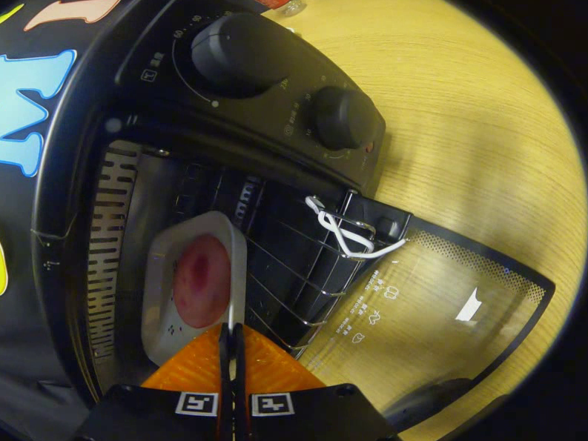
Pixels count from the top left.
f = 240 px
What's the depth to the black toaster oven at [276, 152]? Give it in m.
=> Approx. 0.094 m.
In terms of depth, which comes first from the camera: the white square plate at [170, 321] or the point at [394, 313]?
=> The point at [394, 313].
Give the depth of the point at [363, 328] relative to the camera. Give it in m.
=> Approx. 0.158 m.
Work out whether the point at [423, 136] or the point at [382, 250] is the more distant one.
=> The point at [423, 136].
